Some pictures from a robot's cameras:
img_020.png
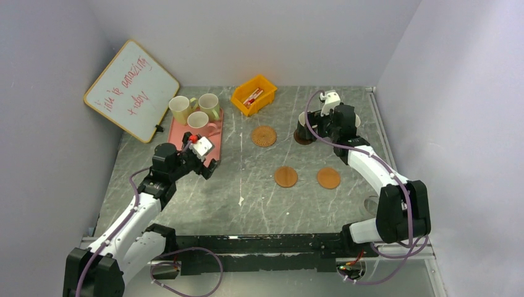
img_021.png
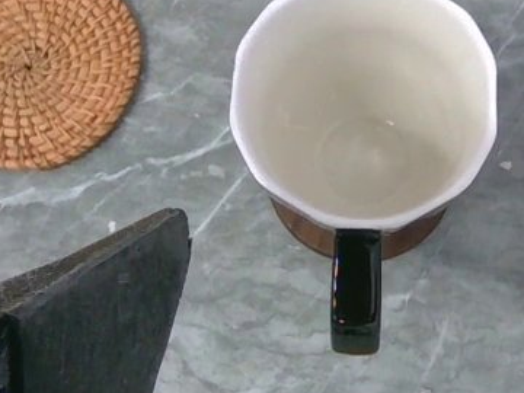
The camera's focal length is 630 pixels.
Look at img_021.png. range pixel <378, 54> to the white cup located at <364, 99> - 4.2cm.
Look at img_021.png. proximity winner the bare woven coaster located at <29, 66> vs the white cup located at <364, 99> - The white cup.
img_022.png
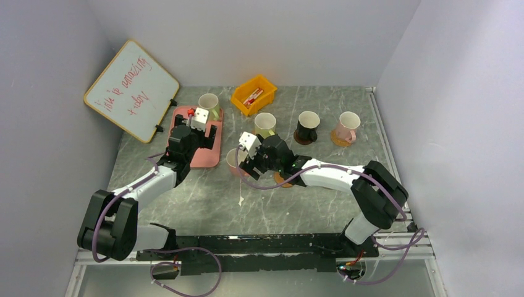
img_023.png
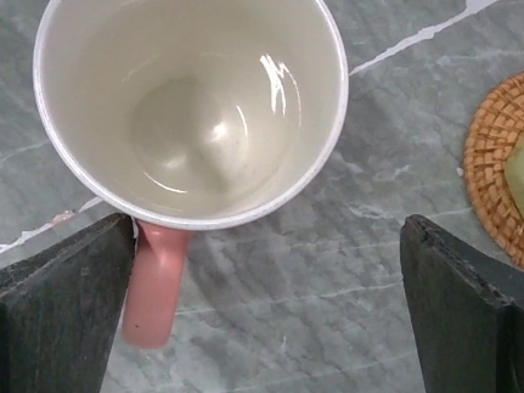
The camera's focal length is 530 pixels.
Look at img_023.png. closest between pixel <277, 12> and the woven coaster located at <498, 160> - Pixel <277, 12>.
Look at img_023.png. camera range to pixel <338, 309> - 24.4cm.
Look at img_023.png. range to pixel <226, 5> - 15.7cm.
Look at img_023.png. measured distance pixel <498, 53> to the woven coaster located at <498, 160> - 5.9cm.
